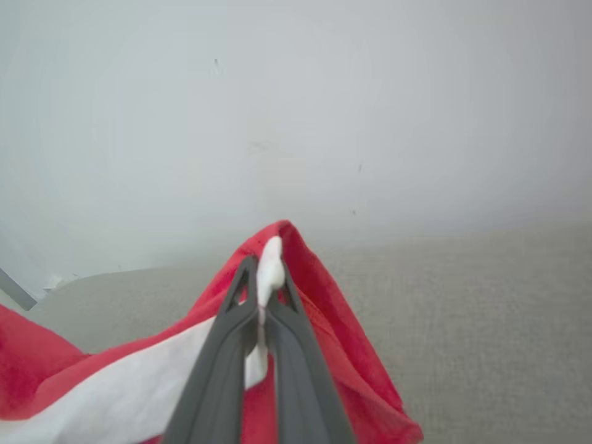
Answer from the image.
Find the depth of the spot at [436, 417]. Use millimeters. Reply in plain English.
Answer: Along the camera's viewing axis, the spot at [436, 417] is 198 mm out.
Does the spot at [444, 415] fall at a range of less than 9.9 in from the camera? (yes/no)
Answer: Yes
